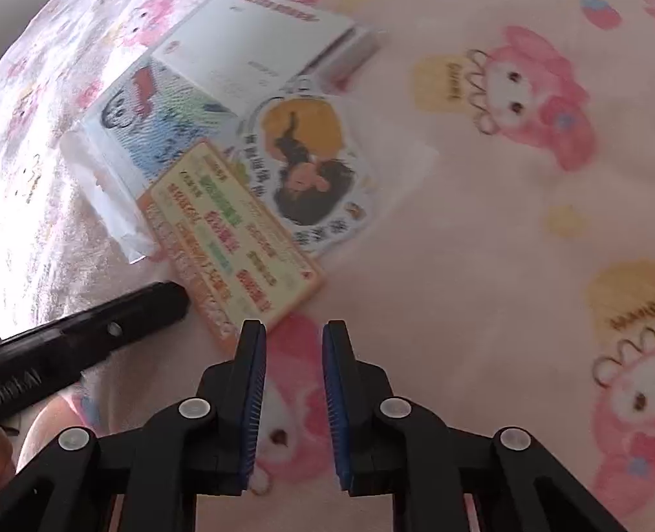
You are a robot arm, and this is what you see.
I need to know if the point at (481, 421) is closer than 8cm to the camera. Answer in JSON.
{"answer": false}
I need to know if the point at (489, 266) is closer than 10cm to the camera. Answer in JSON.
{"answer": false}
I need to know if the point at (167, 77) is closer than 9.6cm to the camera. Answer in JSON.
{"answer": false}
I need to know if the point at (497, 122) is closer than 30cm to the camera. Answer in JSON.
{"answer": true}
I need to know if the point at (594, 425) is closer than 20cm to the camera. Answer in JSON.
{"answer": true}
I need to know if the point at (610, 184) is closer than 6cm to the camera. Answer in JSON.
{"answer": false}
